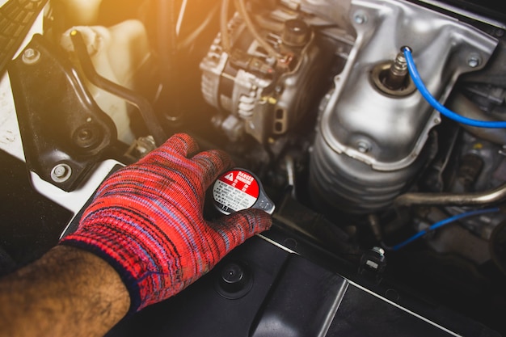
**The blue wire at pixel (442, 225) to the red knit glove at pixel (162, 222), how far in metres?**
0.36 m

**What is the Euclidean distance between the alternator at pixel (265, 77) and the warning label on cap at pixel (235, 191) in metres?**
0.17 m

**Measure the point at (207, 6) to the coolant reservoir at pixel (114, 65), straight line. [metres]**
0.15 m

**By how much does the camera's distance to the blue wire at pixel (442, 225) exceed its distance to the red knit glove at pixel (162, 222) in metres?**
0.21 m

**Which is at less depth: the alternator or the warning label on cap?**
the warning label on cap

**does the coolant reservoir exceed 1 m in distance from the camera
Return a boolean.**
false

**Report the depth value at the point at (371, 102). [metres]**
0.67 m

